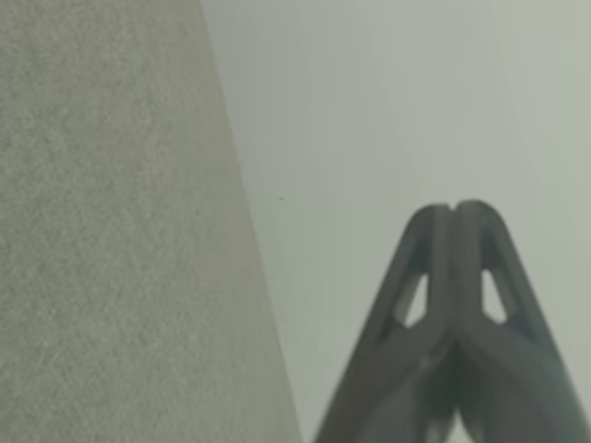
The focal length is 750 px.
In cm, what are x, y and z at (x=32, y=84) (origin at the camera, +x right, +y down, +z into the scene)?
(-7.3, -4.0, 23.5)

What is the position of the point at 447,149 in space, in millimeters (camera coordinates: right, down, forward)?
(129, -62, 636)

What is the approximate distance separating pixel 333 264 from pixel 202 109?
41.8 cm

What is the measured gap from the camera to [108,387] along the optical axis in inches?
10.91

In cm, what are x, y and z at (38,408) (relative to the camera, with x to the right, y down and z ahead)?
(-7.2, 5.4, 24.3)

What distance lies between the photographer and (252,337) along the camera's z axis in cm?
40.9

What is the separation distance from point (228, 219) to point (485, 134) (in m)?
0.31

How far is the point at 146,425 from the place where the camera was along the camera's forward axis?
0.989ft

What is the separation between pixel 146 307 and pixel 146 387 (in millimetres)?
30

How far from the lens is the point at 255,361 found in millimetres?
413

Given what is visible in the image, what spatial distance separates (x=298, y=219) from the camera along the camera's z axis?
723 millimetres

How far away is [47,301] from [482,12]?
1.359 feet

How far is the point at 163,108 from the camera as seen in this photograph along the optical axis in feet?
1.03

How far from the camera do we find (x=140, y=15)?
0.29m

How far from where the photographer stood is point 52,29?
0.24 m

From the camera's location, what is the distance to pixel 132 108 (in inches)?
11.39
